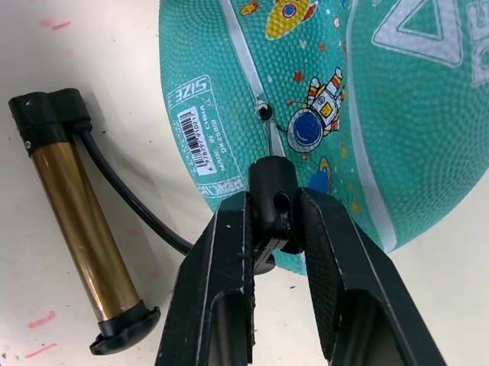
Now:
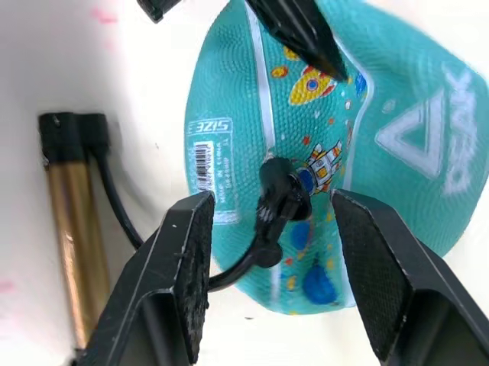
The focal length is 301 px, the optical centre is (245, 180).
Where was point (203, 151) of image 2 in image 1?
[188, 120]
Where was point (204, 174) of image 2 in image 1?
[196, 144]
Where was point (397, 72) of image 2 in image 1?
out of view
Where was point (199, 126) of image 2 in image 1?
[177, 94]
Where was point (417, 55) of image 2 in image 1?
out of view
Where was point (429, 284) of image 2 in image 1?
on the gripper
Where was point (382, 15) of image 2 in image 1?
out of view
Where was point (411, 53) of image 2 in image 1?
out of view
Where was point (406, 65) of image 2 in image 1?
out of view
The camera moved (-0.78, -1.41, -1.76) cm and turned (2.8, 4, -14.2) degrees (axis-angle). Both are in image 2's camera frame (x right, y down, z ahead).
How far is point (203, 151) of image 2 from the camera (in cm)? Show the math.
Match in image 1: (188, 120)
Lens distortion: small
With the camera's turn undone = (188, 120) rotated by (-2.8, -4, 14.2) degrees = (182, 120)
Disparity in y = 120 − 151 = -31 px
Pixels from centre = 120 − 180 = -60 px
Depth = (focal length × move down − pixels from centre × move ahead) ÷ disparity = (301 × (-1.41) − (-60) × (-1.76)) ÷ (-31) = (-424.41 − 105.6) ÷ (-31) = -530.01 ÷ (-31) = 17.1 cm
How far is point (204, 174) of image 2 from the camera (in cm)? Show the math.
Match in image 1: (196, 144)
Lens distortion: small
With the camera's turn undone = (196, 144) rotated by (-2.8, -4, 14.2) degrees = (183, 145)
Disparity in y = 145 − 174 = -29 px
Pixels from centre = 145 − 180 = -35 px
Depth = (focal length × move down − pixels from centre × move ahead) ÷ disparity = (301 × (-1.41) − (-35) × (-1.76)) ÷ (-29) = (-424.41 − 61.6) ÷ (-29) = -486.01 ÷ (-29) = 16.8 cm
